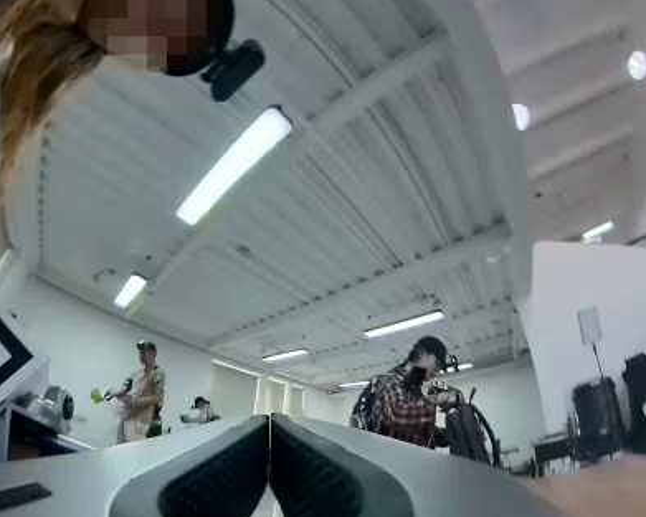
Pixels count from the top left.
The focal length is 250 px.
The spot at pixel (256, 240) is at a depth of 108.4 in.
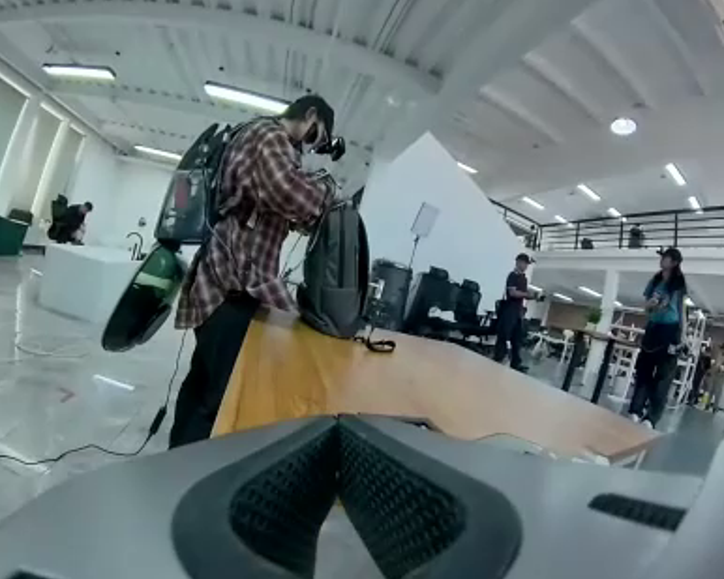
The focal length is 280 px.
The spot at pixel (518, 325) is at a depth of 141.9 in.
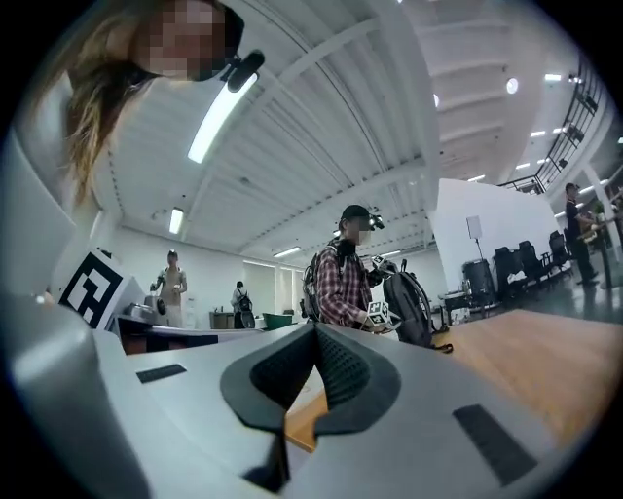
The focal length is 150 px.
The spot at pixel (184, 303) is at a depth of 118.7 in.
